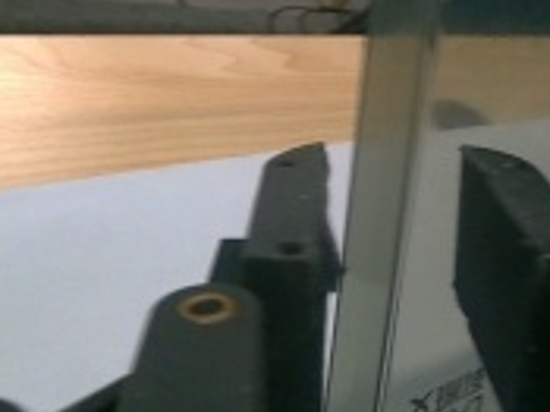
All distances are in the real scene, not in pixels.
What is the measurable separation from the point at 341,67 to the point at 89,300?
0.231 metres

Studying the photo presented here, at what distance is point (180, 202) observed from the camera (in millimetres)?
239

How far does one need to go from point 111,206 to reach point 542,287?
0.564 feet

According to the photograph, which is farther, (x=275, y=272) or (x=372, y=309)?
(x=372, y=309)

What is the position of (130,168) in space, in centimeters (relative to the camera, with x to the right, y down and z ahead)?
(-5.6, -1.5, 27.3)

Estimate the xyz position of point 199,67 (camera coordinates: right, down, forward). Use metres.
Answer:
(-0.036, -0.067, 0.335)

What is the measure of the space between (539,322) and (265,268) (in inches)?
1.30

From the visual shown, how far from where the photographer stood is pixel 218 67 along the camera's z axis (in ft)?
1.115

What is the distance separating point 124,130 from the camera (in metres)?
0.286

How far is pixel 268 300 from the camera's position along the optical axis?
8.2cm

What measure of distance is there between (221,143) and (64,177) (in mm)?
73

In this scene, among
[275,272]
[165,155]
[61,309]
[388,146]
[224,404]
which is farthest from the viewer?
[165,155]

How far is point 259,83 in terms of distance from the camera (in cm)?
34.4

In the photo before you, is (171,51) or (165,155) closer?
(165,155)

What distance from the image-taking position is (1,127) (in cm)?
26.2

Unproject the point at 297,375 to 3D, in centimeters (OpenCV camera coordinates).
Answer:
(0.3, 2.1, 8.4)

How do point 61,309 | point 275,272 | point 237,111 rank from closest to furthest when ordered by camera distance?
1. point 275,272
2. point 61,309
3. point 237,111

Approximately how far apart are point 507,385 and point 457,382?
7.2 cm

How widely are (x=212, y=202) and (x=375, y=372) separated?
0.133 meters

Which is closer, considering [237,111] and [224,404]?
[224,404]

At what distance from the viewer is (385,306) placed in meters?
0.115

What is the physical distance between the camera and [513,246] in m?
0.085

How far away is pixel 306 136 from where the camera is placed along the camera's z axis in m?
0.329
